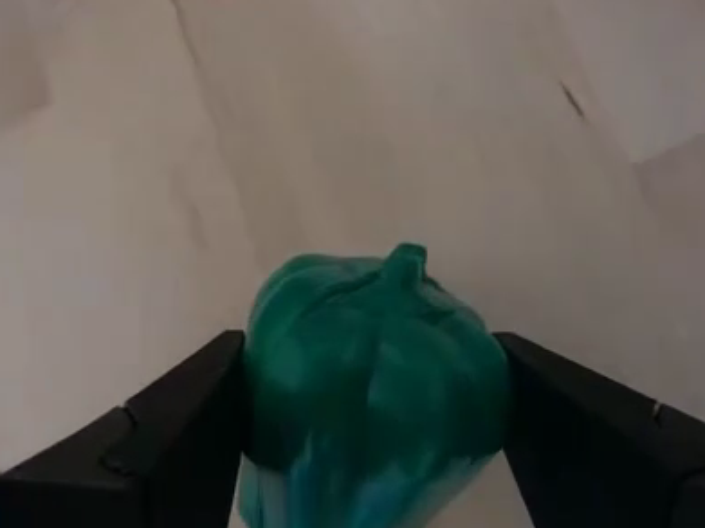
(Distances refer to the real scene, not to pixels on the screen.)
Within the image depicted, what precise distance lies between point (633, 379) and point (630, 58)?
0.246ft

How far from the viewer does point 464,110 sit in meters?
0.150

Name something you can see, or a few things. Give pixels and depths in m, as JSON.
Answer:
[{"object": "stem", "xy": [406, 264], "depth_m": 0.099}, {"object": "green toy pepper", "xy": [377, 409], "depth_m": 0.086}]

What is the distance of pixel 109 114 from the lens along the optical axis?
0.571 ft

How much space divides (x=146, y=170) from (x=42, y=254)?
4.3 centimetres

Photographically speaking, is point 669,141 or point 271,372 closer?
point 271,372

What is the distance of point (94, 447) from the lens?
0.062m

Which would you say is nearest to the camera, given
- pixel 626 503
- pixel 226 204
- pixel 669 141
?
pixel 626 503

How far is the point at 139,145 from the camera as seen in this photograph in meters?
0.170

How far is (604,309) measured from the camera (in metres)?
0.137

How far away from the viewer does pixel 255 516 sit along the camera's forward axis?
97 millimetres

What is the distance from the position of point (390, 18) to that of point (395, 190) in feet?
0.156

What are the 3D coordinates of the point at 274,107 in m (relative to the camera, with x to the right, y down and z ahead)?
(-0.022, -0.044, 0.162)

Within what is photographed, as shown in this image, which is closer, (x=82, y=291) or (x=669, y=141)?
(x=669, y=141)

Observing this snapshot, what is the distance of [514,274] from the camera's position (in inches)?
5.62

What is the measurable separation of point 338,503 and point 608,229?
3.58 inches

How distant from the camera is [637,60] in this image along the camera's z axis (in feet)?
0.464

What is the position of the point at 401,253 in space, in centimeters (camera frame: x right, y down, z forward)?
(0.8, -0.2, 10.2)
